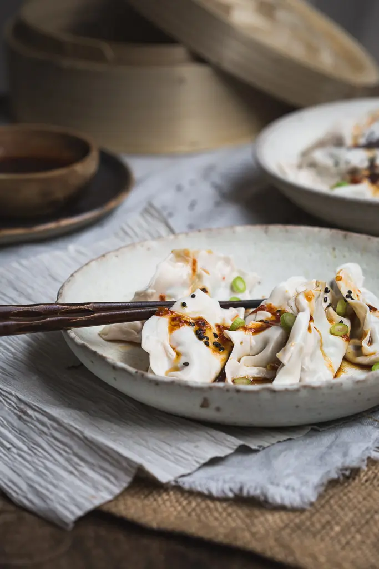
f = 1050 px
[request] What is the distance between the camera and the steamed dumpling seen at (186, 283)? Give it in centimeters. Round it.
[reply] The steamed dumpling seen at (186, 283) sits 59 centimeters from the camera.
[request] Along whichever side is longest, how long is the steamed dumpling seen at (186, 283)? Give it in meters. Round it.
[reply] The physical length of the steamed dumpling seen at (186, 283) comes to roughly 0.09 meters.
